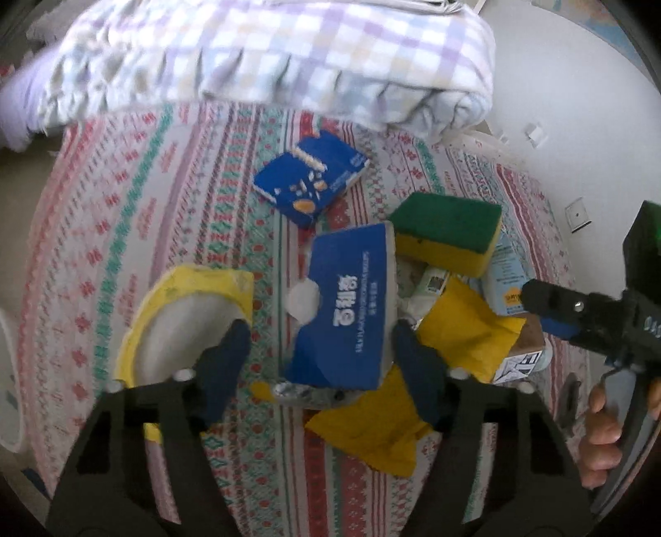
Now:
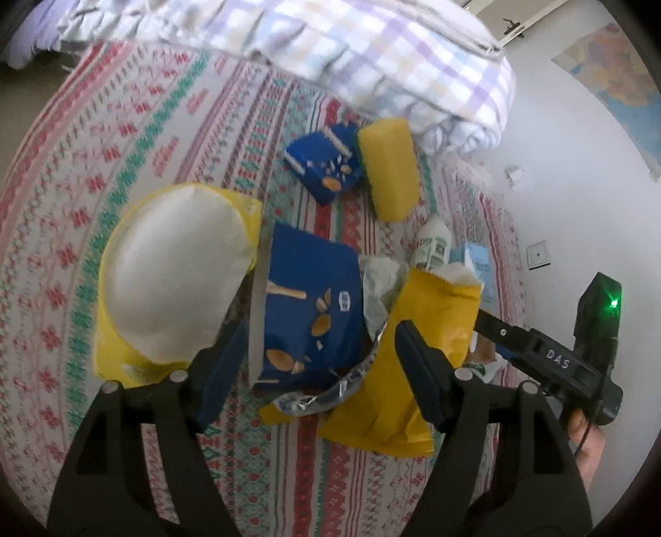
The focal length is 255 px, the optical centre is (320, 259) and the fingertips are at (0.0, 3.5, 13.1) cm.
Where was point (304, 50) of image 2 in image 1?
[250, 74]
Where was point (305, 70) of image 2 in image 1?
[257, 93]
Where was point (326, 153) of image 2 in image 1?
[295, 174]
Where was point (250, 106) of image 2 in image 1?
[219, 146]
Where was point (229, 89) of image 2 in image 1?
[197, 134]
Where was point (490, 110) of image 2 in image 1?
[467, 69]
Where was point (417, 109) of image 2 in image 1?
[390, 95]
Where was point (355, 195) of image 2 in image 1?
[342, 206]
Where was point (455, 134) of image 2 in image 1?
[439, 108]
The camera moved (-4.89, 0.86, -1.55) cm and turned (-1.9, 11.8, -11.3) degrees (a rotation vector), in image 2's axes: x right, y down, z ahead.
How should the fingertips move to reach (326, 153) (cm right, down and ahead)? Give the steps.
In image 1: (295, 174)
Lens distortion: small
Corrected for the turn = (295, 174) rotated by (1.9, -11.8, 11.3) degrees = (259, 153)
Disparity in x = 259 - 326 = -67 px
Pixels from centre = 259 - 320 = -61 px
Depth = (focal length * move right - pixels from centre * move ahead) / disparity = (255 * (-4.89) - (-61) * (-1.55)) / (-67) = (-1246.95 - 94.55) / (-67) = -1341.5 / (-67) = 20.0 cm
Right of the camera ≈ 0.5 cm
Down from the camera ≈ -9.0 cm
From the fingertips = (right, down, depth) - fingertips = (0.5, -9.0, 20.0) - (0.0, 3.5, 13.1) = (0.5, -12.5, 6.9) cm
Between the fingers? no
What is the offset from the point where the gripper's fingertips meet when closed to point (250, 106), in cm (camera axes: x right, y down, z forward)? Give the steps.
In image 1: (219, 146)
Lens distortion: noticeable, but triangulation still works here
Corrected for the turn = (219, 146) rotated by (1.9, -11.8, 11.3) degrees = (179, 98)
Disparity in x = 179 - 250 = -71 px
Pixels from centre = 179 - 320 = -141 px
Depth = (focal length * move right - pixels from centre * move ahead) / disparity = (255 * (-4.89) - (-141) * (-1.55)) / (-71) = (-1246.95 - 218.55) / (-71) = -1465.5 / (-71) = 20.6 cm
Right of the camera ≈ -6.7 cm
Down from the camera ≈ -14.7 cm
From the fingertips = (right, down, depth) - fingertips = (-6.7, -14.7, 20.6) - (0.0, 3.5, 13.1) = (-6.7, -18.2, 7.5) cm
Between the fingers? no
